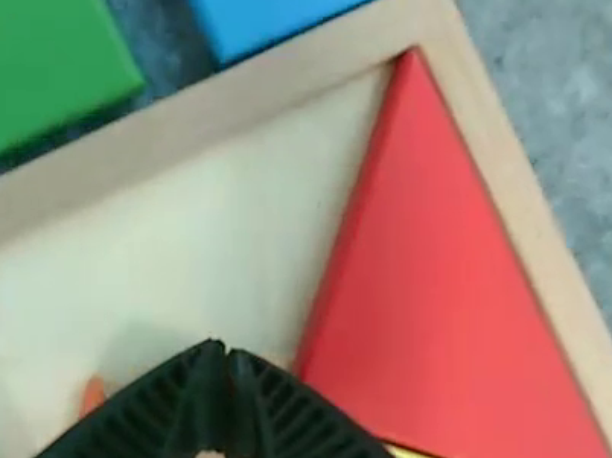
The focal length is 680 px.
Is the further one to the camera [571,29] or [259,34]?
[571,29]

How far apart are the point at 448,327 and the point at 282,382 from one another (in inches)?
1.40

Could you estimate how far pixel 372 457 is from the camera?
0.096 metres

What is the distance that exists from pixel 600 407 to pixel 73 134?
0.111 meters

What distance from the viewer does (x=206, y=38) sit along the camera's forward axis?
128mm

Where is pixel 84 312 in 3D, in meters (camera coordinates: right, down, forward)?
(-0.041, 0.015, 0.124)

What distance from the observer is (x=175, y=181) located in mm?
127

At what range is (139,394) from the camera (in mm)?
103

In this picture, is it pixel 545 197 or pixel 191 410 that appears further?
pixel 545 197

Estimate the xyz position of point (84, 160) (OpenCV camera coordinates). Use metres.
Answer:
(-0.038, -0.012, 0.117)

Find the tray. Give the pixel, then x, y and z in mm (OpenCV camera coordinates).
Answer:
(143,140), at (-28, -15, 119)

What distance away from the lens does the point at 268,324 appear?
5.12 inches

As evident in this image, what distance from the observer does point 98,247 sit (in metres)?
0.124

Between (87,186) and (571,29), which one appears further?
(571,29)

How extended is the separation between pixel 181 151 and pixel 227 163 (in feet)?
0.034

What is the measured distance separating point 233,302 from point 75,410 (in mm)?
35

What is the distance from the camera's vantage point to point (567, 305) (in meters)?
0.132

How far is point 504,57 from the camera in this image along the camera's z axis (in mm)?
140
